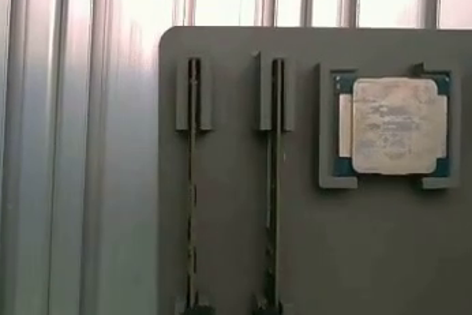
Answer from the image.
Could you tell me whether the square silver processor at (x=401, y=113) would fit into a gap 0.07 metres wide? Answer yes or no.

Yes

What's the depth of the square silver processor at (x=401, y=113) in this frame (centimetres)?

24.0 centimetres

